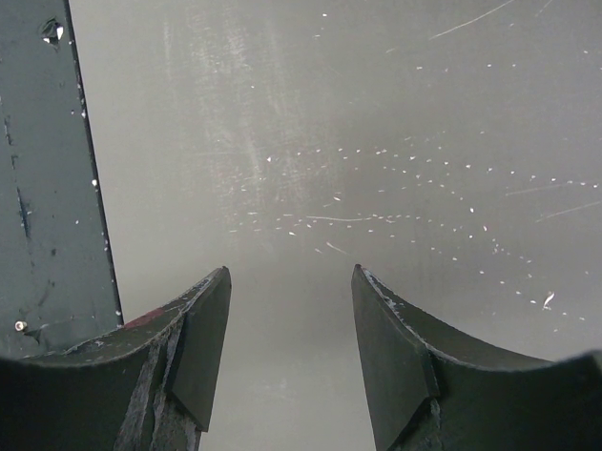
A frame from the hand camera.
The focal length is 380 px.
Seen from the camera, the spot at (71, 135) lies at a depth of 28.5 centimetres.
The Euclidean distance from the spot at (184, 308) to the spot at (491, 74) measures 26.3 centimetres.
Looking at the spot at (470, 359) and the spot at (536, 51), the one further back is the spot at (536, 51).
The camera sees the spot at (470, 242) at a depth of 26.3 centimetres.
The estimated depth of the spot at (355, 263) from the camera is 27.0 centimetres.
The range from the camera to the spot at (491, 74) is 26.0 centimetres.
